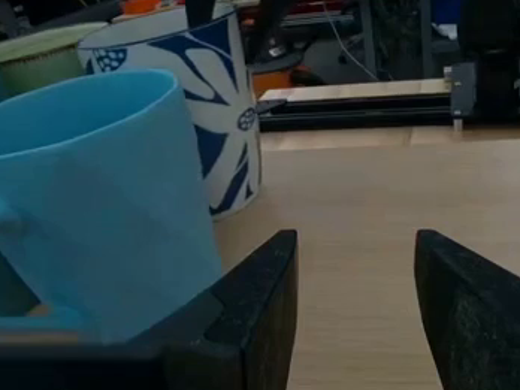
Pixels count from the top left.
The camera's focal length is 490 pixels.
Holding the camera still, in which sideways direction must the light blue mug at pixel (69, 165) be moved to be centred in the image?
(A) right
(B) left
A
With respect to the camera, is the light blue mug at pixel (69, 165) moved farther or closer when it's brought to the green mug at pixel (36, 60)?
(A) closer
(B) farther
B
If the gripper moves right, does it get farther from the green mug at pixel (36, 60)?
(A) Yes
(B) No
A
Within the camera frame, is the green mug at pixel (36, 60) situated up or down from the light blue mug at pixel (69, 165)?
(A) down
(B) up
B
